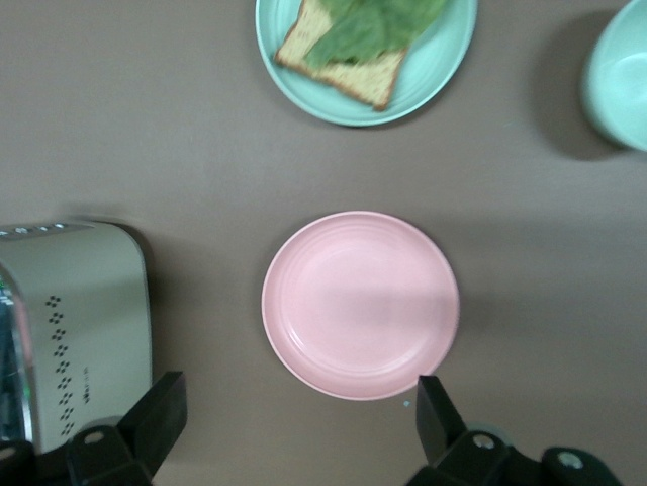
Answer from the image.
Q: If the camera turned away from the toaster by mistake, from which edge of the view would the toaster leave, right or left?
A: left
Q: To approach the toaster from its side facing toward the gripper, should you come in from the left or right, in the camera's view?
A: right
